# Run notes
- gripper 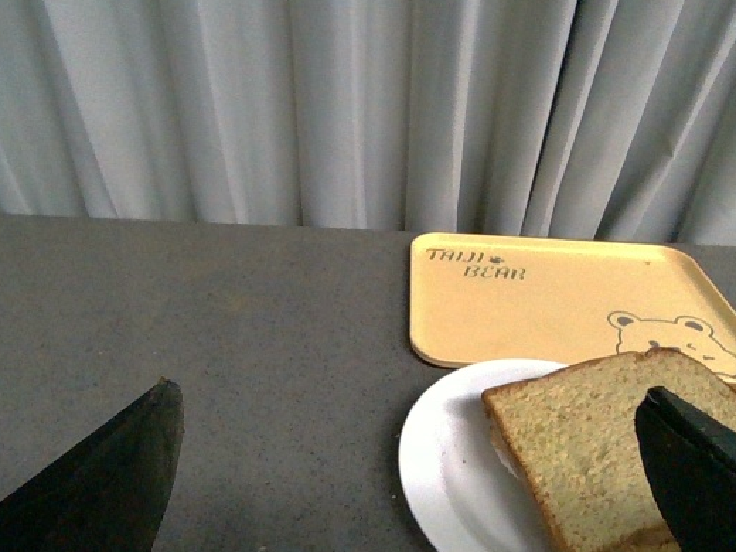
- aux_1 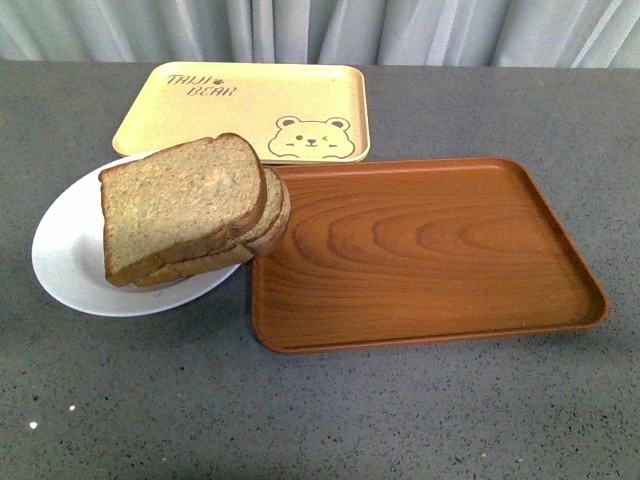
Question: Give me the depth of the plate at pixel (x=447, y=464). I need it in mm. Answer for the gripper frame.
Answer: 372

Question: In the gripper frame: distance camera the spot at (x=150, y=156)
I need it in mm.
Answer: 678

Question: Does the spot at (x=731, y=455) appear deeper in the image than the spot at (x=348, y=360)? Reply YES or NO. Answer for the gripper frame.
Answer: NO.

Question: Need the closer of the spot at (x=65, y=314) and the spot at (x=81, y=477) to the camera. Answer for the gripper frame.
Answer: spot at (x=81, y=477)

